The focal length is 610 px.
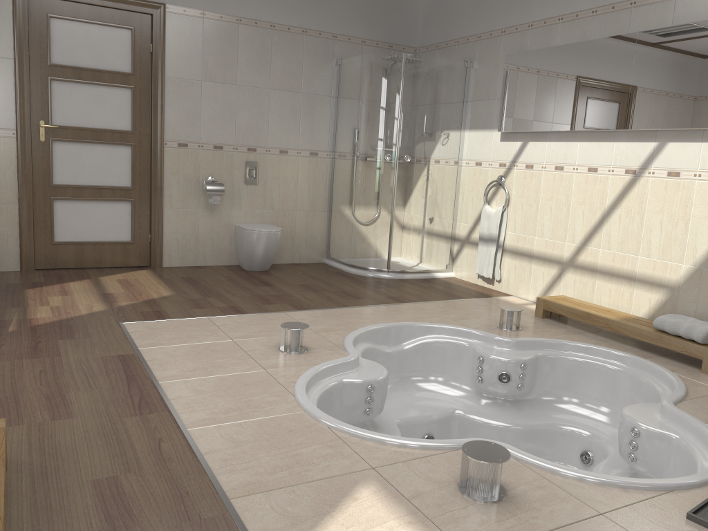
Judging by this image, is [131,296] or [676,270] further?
[131,296]

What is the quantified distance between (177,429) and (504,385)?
1973 millimetres

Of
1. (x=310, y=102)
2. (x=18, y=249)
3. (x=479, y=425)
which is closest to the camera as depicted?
(x=479, y=425)

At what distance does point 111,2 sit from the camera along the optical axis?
15.4 ft

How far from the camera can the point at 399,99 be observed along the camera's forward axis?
5.14 metres

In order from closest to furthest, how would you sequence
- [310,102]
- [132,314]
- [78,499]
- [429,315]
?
[78,499] → [132,314] → [429,315] → [310,102]

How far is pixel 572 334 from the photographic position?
3884 millimetres

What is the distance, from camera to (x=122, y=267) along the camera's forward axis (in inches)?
201

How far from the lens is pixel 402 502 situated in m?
1.83

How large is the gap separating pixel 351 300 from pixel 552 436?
166 cm

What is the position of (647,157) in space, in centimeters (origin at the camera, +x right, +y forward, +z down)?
(186, 389, -68)

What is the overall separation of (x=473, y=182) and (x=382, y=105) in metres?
1.03

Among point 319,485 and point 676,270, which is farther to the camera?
point 676,270

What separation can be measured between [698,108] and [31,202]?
4.60m

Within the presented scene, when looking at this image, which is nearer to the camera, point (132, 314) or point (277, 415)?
point (277, 415)

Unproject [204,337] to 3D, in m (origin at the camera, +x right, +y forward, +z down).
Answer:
(-0.81, 3.33, 0.39)

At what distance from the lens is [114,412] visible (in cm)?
232

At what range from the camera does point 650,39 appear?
3759 millimetres

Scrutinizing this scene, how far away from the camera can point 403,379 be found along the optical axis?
150 inches

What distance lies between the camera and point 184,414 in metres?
2.34

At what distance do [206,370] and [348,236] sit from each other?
2.92m

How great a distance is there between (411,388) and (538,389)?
0.75 m

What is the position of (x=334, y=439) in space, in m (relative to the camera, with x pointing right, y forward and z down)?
(-0.07, 2.22, 0.63)
